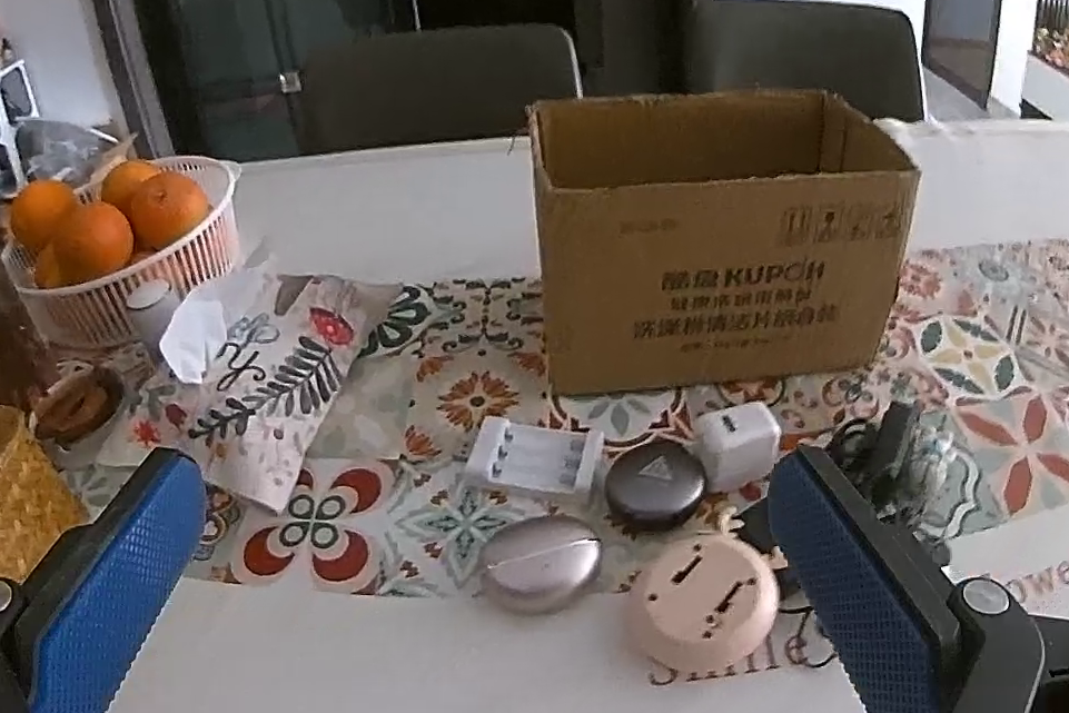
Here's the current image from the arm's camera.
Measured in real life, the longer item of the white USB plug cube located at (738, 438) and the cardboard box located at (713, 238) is the cardboard box.
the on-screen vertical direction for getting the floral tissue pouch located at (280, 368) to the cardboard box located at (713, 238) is up
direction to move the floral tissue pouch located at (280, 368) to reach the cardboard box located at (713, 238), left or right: right
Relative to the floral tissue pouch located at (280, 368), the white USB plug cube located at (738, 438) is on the right in the image.
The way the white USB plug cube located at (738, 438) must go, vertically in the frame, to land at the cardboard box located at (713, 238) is up.
